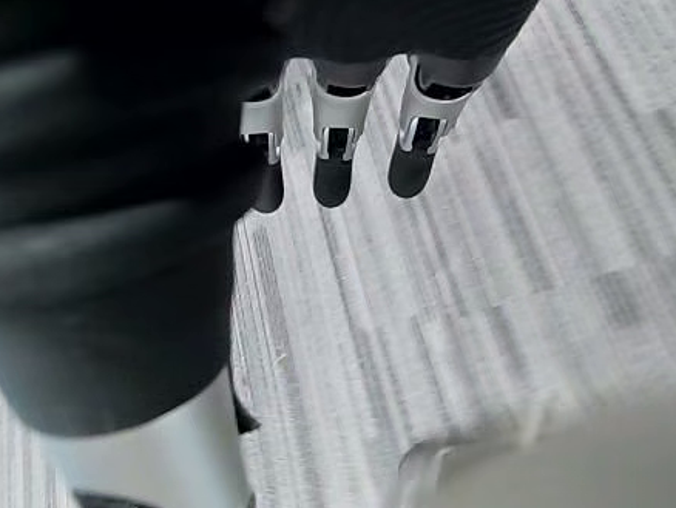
[request] Which is nearer in depth, the spot at pixel (275, 468) or the spot at pixel (599, 138)? Answer in a sentence.
[reply] Of the spot at pixel (275, 468) and the spot at pixel (599, 138), the lower depth value goes to the spot at pixel (599, 138).
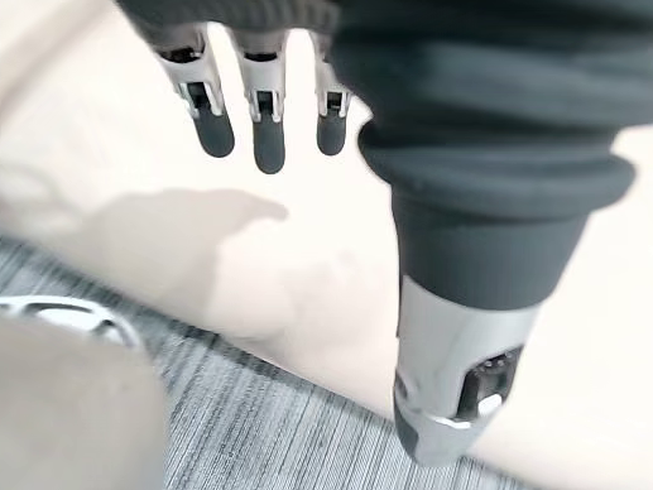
[request] Which is nearer in depth, the spot at pixel (249, 229) or the spot at pixel (445, 227)? Answer in a sentence.
[reply] Of the spot at pixel (249, 229) and the spot at pixel (445, 227), the lower depth value goes to the spot at pixel (445, 227).
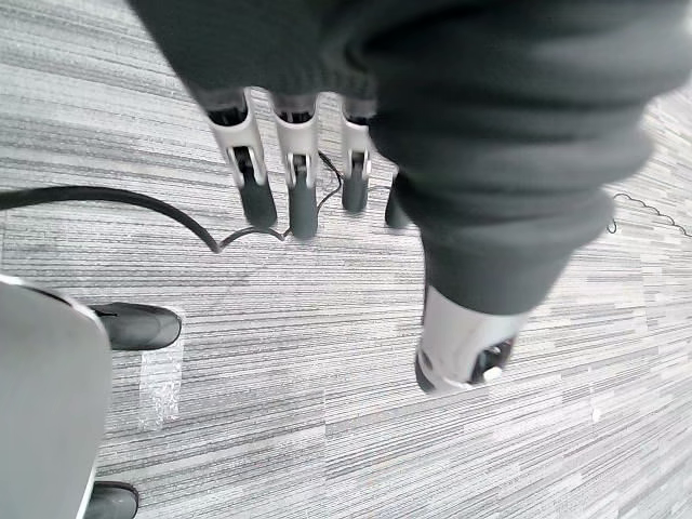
[request] Which is nearer in depth, the spot at pixel (338, 391) or the spot at pixel (427, 274)? Answer in a sentence.
[reply] Of the spot at pixel (338, 391) and the spot at pixel (427, 274), the lower depth value goes to the spot at pixel (427, 274).
